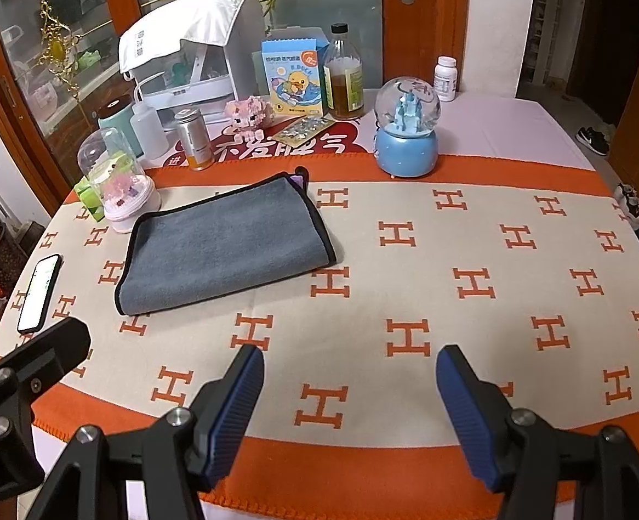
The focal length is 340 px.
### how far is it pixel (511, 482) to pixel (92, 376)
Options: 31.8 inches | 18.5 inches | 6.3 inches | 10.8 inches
18.5 inches

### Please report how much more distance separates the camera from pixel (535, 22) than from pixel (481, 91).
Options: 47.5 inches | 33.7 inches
47.5 inches

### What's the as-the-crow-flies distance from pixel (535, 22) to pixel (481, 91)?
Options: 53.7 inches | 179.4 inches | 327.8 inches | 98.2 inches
98.2 inches

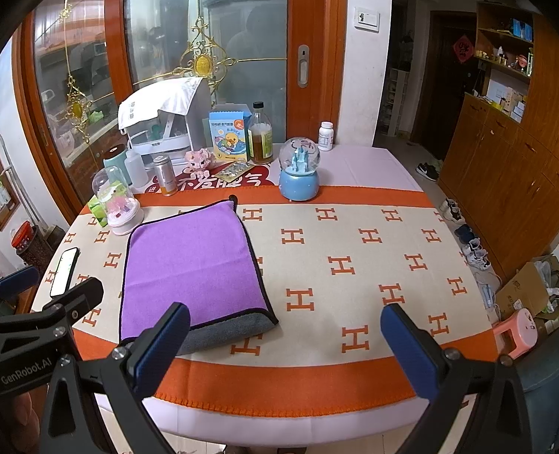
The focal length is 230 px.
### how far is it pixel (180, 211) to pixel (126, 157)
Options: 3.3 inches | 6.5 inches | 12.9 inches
12.9 inches

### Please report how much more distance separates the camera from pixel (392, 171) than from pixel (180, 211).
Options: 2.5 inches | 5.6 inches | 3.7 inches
5.6 inches

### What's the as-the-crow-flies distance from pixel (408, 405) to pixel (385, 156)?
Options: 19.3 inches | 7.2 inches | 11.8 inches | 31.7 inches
31.7 inches

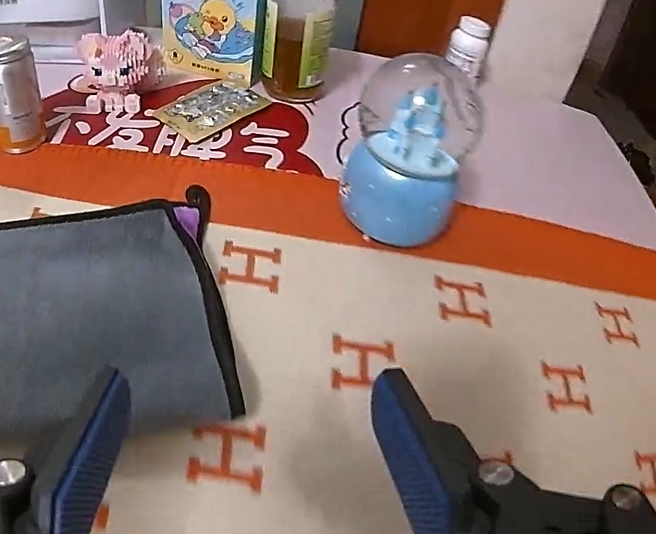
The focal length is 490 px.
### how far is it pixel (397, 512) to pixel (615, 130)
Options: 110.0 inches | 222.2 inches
110.0 inches

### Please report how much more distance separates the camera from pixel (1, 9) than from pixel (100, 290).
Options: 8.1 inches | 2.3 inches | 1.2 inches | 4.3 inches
4.3 inches

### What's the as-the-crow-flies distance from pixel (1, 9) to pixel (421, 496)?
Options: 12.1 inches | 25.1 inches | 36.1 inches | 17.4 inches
25.1 inches

